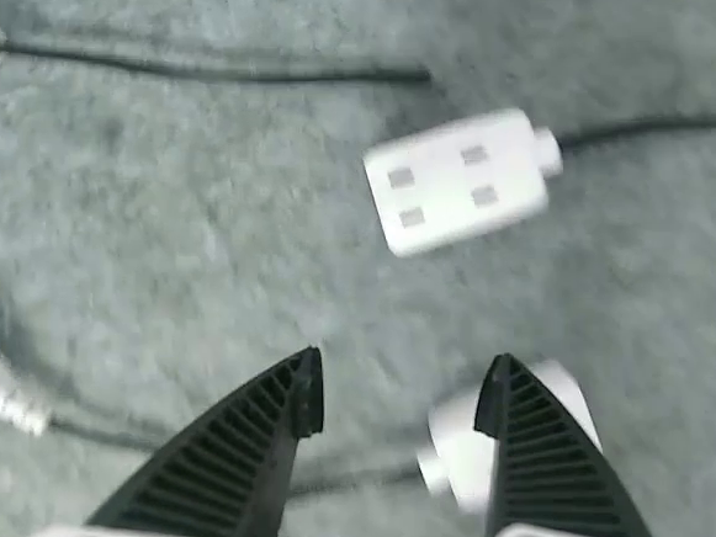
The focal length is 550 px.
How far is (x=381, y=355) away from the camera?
198 mm

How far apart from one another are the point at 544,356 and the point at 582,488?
0.369 feet

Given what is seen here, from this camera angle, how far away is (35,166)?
0.639ft

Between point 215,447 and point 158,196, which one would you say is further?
point 158,196

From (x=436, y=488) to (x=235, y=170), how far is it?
0.14 m

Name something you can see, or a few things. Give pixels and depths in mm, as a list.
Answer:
- two-outlet socket (461,181): 171 mm

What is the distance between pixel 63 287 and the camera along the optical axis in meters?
0.20

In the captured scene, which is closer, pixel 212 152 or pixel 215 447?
pixel 215 447

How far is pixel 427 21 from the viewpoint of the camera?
0.18m

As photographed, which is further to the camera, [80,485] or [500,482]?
[80,485]

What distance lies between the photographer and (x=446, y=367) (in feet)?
0.65

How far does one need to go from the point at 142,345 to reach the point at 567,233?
0.509 feet

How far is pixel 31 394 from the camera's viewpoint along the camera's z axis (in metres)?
0.20

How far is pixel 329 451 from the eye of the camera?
20.4cm

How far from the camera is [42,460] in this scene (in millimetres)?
210

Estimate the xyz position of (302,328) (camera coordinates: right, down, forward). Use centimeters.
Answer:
(-2.0, 2.1, 19.8)

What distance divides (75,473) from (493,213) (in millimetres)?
180

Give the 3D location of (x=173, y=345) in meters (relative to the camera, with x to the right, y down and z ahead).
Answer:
(-0.067, 0.028, 0.201)
